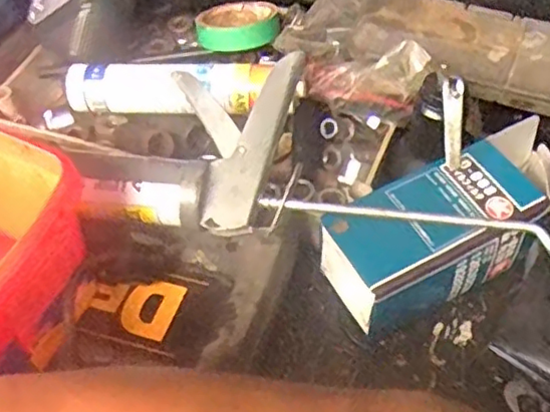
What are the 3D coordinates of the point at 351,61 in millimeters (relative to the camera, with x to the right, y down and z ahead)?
(73, -138, 611)

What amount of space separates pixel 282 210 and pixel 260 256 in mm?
41

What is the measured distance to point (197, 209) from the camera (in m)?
0.47

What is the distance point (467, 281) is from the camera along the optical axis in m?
0.52

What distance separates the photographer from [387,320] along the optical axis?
0.53 meters

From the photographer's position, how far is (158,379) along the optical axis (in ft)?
0.97

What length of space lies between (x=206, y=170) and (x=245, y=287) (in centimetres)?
9.1

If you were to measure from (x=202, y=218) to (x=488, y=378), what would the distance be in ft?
0.85

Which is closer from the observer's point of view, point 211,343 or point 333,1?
point 211,343

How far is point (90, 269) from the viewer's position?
0.45m

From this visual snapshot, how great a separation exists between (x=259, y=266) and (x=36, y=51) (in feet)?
1.23

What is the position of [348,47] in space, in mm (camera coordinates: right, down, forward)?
(71, -152, 614)

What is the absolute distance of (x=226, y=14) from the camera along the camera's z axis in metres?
0.72

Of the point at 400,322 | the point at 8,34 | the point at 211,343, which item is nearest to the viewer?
the point at 211,343

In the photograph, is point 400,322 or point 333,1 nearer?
point 400,322

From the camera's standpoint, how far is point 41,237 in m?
0.37

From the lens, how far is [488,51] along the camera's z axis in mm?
576

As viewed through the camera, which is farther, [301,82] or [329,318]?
[301,82]

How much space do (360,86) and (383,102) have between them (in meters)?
0.03

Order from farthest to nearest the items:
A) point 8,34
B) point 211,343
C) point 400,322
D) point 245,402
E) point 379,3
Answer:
point 8,34 > point 379,3 > point 400,322 > point 211,343 > point 245,402

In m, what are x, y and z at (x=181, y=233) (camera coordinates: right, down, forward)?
(-0.070, 0.020, 0.481)

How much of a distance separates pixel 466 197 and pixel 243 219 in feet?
0.60

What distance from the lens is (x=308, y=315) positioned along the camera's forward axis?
548 millimetres
